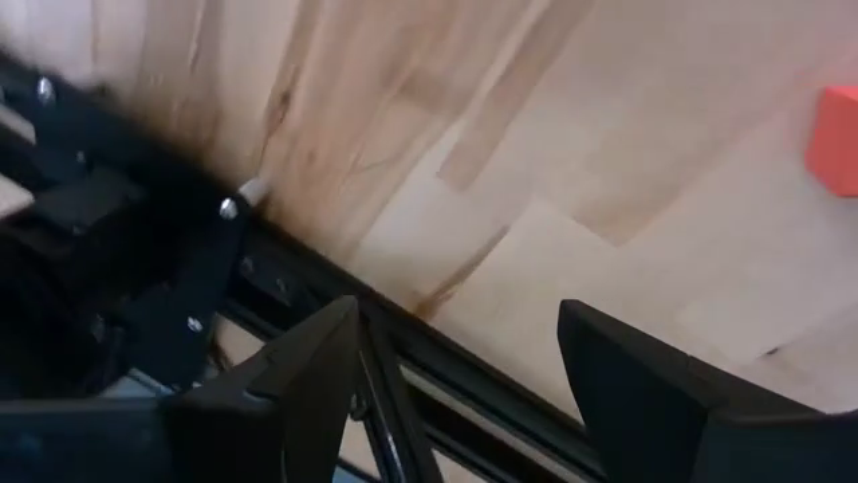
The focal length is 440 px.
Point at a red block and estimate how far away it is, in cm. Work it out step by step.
Position in the image: (833, 152)
Opposite edges: (831, 87), (831, 191)
Size in pixels = 191 - 87 = 104 px
Real size: about 3.5 cm
Depth = focal length * real size / size in pixels = 440 * 3.5 / 104 = 14.8 cm
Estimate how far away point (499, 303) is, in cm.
23.3
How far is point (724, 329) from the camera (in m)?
0.204
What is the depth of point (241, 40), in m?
0.194
